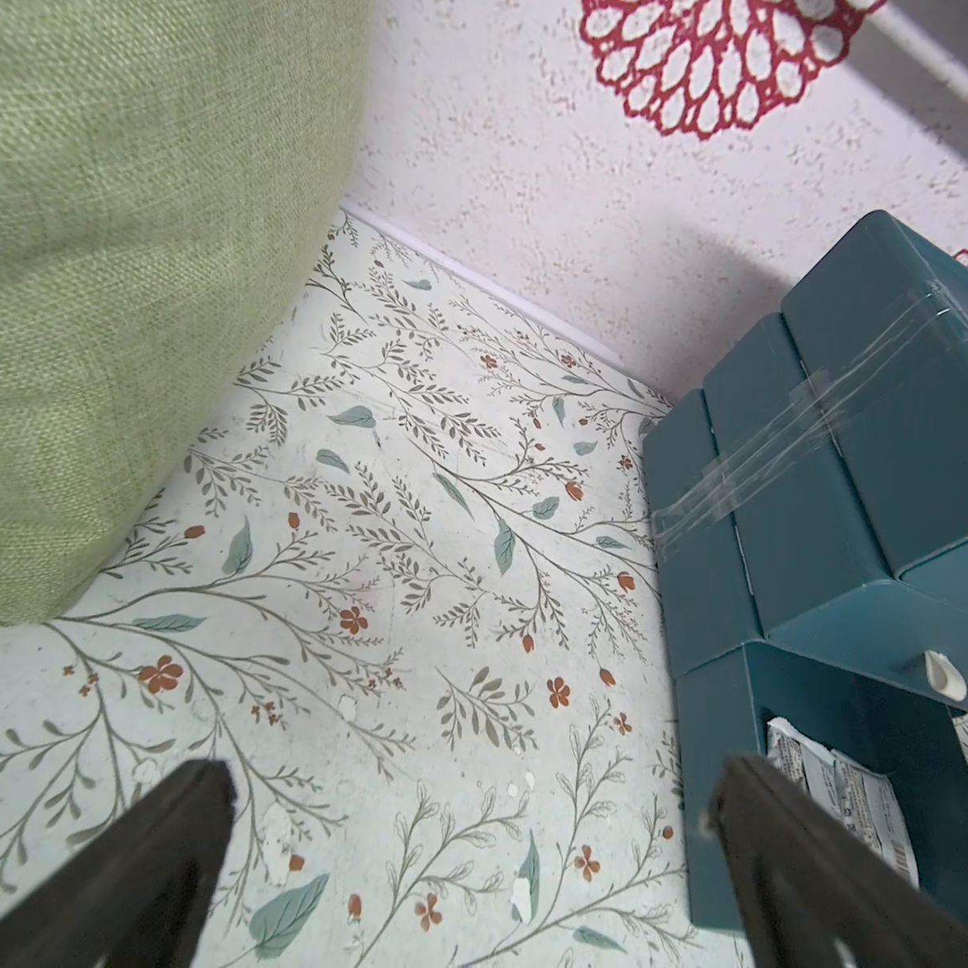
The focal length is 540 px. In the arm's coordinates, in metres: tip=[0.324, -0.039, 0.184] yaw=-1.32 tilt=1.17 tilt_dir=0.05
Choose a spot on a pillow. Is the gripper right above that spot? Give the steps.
Pillow: pixel (50, 186)
Where the gripper would land: (304, 869)
Offset right in the picture ≈ -0.120 m
Offset up in the picture ≈ 0.128 m
Picture right, in the arm's axes = (cos(yaw), sin(yaw)) = (cos(-1.32), sin(-1.32)) = (0.248, -0.969)
Picture up, in the arm's axes = (-sin(yaw), cos(yaw)) = (0.969, 0.248)
Move = offset right × picture right + offset up × picture up = -0.120 × (0.248, -0.969) + 0.128 × (0.969, 0.248) = (0.094, 0.148) m
Target = tip + move = (0.324, -0.039) + (0.094, 0.148) = (0.418, 0.109) m
Distance to move = √(0.094² + 0.148²) = 0.175 m
Lined up (within 0.02 m)? 0.175 ≥ 0.02, so no
